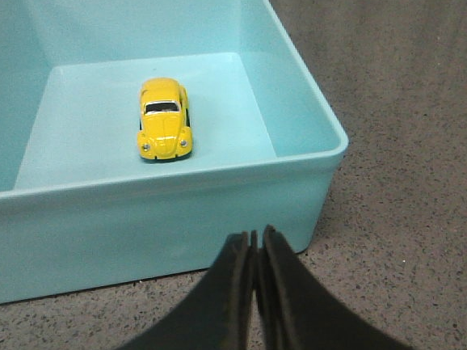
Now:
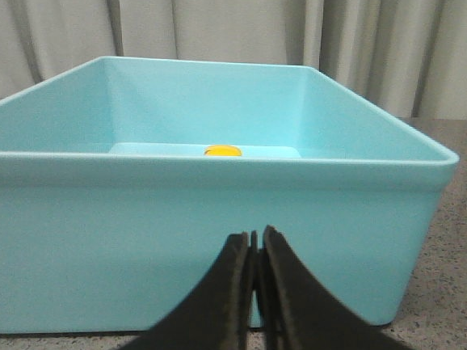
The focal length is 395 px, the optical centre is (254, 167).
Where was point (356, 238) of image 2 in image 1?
[268, 208]
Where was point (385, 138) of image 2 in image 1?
[302, 94]
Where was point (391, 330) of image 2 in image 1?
[305, 254]
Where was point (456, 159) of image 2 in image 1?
[344, 146]
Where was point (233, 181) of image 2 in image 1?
[154, 192]
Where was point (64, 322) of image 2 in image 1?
[44, 291]
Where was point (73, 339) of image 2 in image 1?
[55, 299]
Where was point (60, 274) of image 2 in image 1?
[28, 266]
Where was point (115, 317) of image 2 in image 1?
[84, 281]
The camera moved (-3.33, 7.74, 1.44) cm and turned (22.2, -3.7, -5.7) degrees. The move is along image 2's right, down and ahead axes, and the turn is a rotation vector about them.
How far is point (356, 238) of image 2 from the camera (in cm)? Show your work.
Same point in image 1: (268, 208)
Lens distortion: small
Corrected for the turn = (268, 208) rotated by (-22.2, 3.7, 5.7) degrees = (284, 381)
Shift in y = 381 - 238 = 143 px
Pixels from centre = 381 - 167 = 214 px
Depth = (focal length × move down - pixels from centre × move ahead) / shift = (395 × 7.74 - 214 × 1.44) / 143 = (3057.3 - 308.16) / 143 = 2749.14 / 143 = 19.2 cm
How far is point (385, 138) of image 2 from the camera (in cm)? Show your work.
Same point in image 1: (302, 94)
Lens distortion: small
Corrected for the turn = (302, 94) rotated by (-22.2, 3.7, 5.7) degrees = (328, 255)
Shift in y = 255 - 138 = 117 px
Pixels from centre = 255 - 167 = 88 px
Depth = (focal length × move down - pixels from centre × move ahead) / shift = (395 × 7.74 - 88 × 1.44) / 117 = (3057.3 - 126.72) / 117 = 2930.58 / 117 = 25.0 cm
